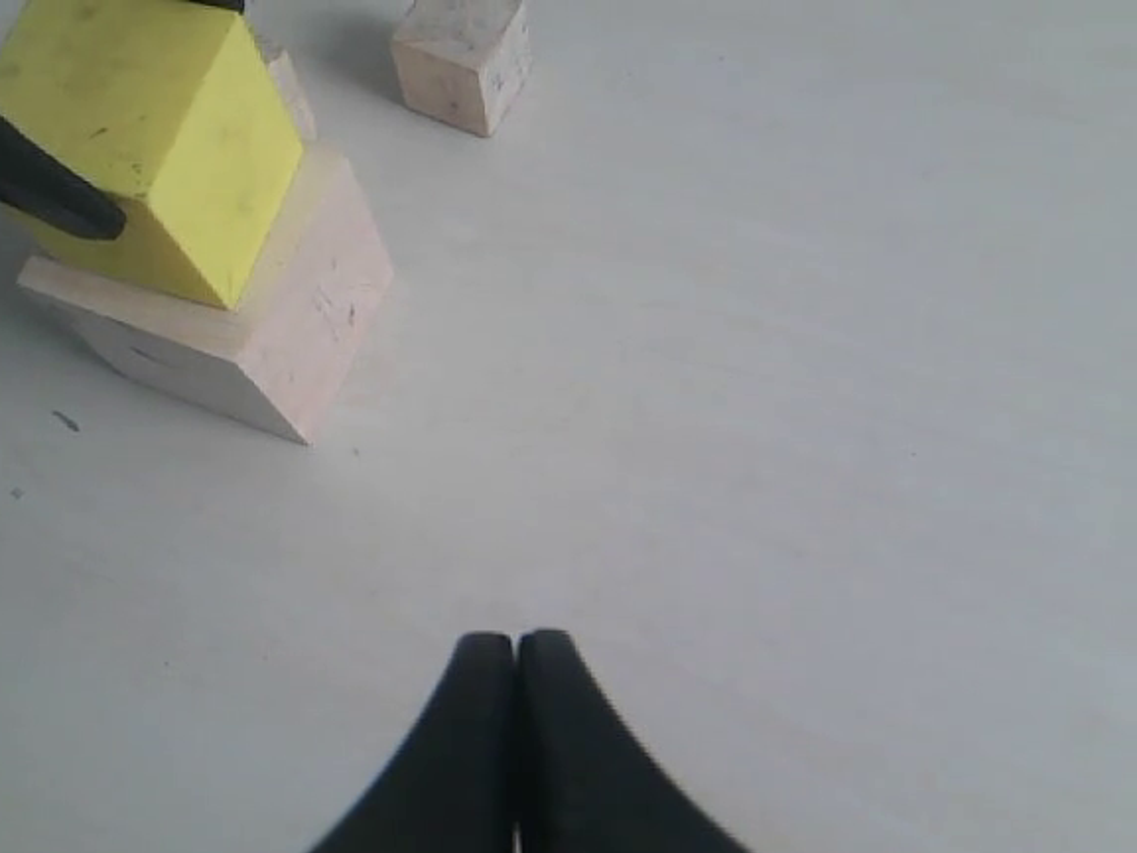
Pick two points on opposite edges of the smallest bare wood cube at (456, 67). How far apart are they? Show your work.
Physical size ≈ 5.5 cm
Opposite edges: (397, 67), (529, 67)
Size in pixels = 529 − 397 = 132 px
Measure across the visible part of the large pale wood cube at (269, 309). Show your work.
Physical size ≈ 10.8 cm
Opposite edges: (119, 371), (389, 261)
Size in pixels = √((389 − 119)² + (371 − 261)²) = 292 px
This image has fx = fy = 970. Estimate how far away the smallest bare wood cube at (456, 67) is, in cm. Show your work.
Depth = focal length × physical size ÷ size in pixels = 970 × 5.5 ÷ 132 = 40.4 cm
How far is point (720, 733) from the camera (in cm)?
31.5
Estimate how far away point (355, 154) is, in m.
0.410
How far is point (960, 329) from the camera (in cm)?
35.5
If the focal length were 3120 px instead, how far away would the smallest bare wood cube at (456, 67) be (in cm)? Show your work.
Depth = focal length × physical size ÷ size in pixels = 3120 × 5.5 ÷ 132 = 130.0 cm
